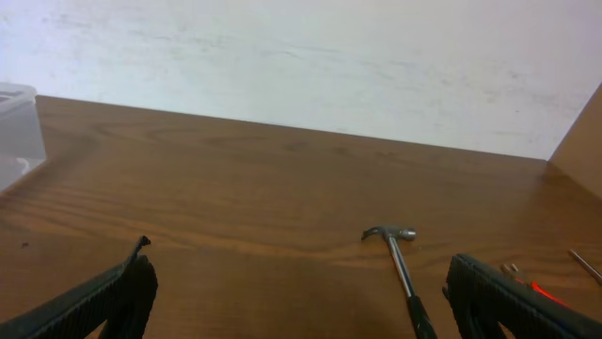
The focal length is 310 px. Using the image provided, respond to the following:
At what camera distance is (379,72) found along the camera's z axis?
0.556 metres

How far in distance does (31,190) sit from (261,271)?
0.297m

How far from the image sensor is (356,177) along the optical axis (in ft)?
1.580

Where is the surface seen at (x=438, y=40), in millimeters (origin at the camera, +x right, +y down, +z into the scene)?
(245, -221, 528)

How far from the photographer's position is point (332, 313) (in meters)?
0.273

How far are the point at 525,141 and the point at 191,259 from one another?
67.2 cm

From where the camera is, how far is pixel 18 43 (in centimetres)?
54.4

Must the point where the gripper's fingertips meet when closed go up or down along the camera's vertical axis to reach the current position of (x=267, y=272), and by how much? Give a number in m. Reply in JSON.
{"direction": "down", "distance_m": 0.069}

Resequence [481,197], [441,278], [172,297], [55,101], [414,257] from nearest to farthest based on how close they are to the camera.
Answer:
[172,297], [441,278], [414,257], [481,197], [55,101]

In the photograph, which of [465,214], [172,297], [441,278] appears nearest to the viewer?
[172,297]

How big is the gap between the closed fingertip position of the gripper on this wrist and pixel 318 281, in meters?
0.222

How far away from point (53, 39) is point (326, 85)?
49.6cm

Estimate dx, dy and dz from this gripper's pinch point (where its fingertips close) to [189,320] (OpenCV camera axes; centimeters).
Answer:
(-8.9, 9.1, 15.5)

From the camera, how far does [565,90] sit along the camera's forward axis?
22.37 inches

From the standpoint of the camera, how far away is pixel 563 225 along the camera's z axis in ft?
1.447

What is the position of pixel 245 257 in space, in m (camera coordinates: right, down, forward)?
(-0.054, 0.093, 0.316)

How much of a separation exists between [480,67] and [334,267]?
18.53 inches

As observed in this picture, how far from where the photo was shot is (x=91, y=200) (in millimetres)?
359

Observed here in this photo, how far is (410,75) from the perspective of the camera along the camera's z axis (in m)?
0.559

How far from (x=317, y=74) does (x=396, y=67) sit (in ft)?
0.471

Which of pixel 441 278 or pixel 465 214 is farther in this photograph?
pixel 465 214

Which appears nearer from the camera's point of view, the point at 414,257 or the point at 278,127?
the point at 414,257

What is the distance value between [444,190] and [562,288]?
18.8 centimetres

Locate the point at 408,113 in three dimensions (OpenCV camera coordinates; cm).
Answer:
(21.6, -10.7, 59.5)

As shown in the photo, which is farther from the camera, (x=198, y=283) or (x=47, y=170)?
(x=47, y=170)

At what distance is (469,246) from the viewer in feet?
1.236

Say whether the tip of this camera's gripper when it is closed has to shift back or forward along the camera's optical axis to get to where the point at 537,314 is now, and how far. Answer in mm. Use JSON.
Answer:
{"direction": "back", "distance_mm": 33}
